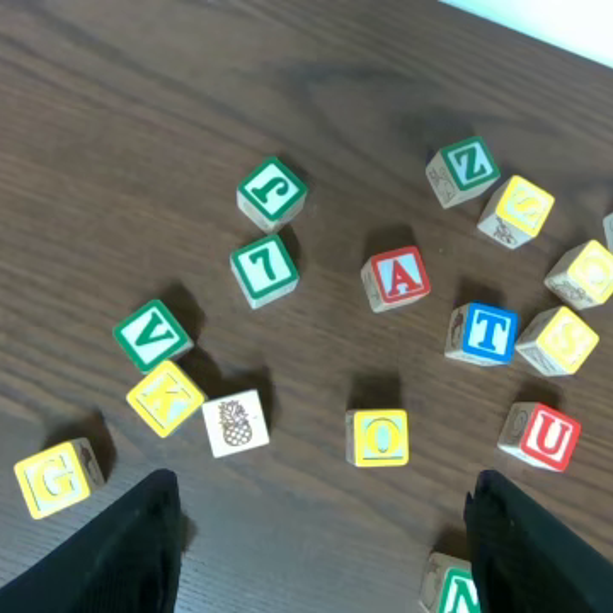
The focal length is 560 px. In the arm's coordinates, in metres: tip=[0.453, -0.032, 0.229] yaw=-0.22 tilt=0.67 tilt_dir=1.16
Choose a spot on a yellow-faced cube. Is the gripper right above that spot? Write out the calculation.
Yellow-faced cube: pixel (167, 397)
Where the gripper would land: (261, 445)
Offset right in the image ~ -0.049 m
Offset up in the image ~ 0.024 m
Image right, in the arm's axes = (cos(yaw), sin(yaw)) = (cos(-0.22), sin(-0.22)) = (0.976, -0.218)
Image up, in the arm's axes = (-sin(yaw), cos(yaw)) = (0.218, 0.976)
Move = offset right * image right + offset up * image up = -0.049 * (0.976, -0.218) + 0.024 * (0.218, 0.976) = (-0.043, 0.034) m
New position = tip + move = (0.453, -0.032) + (-0.043, 0.034) = (0.410, 0.002) m
Distance to move = sqrt((-0.043)**2 + 0.034**2) = 0.055 m
Lined up (within 0.02 m)? 0.055 >= 0.02, so no
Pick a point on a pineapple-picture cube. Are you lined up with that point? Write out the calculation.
Pineapple-picture cube: pixel (232, 414)
Where the gripper would land: (261, 445)
Offset right in the image ~ -0.016 m
Offset up in the image ~ 0.016 m
Image right, in the arm's axes = (cos(yaw), sin(yaw)) = (cos(-0.22), sin(-0.22)) = (0.976, -0.218)
Image up, in the arm's axes = (-sin(yaw), cos(yaw)) = (0.218, 0.976)
Move = offset right * image right + offset up * image up = -0.016 * (0.976, -0.218) + 0.016 * (0.218, 0.976) = (-0.012, 0.019) m
New position = tip + move = (0.453, -0.032) + (-0.012, 0.019) = (0.441, -0.013) m
Distance to move = sqrt((-0.012)**2 + 0.019**2) = 0.022 m
Lined up (within 0.02 m)? 0.022 >= 0.02, so no
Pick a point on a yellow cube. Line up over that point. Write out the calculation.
Yellow cube: pixel (375, 424)
Where the gripper would land: (261, 445)
Offset right in the image ~ 0.062 m
Offset up in the image ~ 0.011 m
Image right, in the arm's axes = (cos(yaw), sin(yaw)) = (cos(-0.22), sin(-0.22)) = (0.976, -0.218)
Image up, in the arm's axes = (-sin(yaw), cos(yaw)) = (0.218, 0.976)
Move = offset right * image right + offset up * image up = 0.062 * (0.976, -0.218) + 0.011 * (0.218, 0.976) = (0.063, -0.003) m
New position = tip + move = (0.453, -0.032) + (0.063, -0.003) = (0.516, -0.035) m
Distance to move = sqrt(0.063**2 + (-0.003)**2) = 0.063 m
Lined up before moving (within 0.02 m)? 0.063 >= 0.02, so no
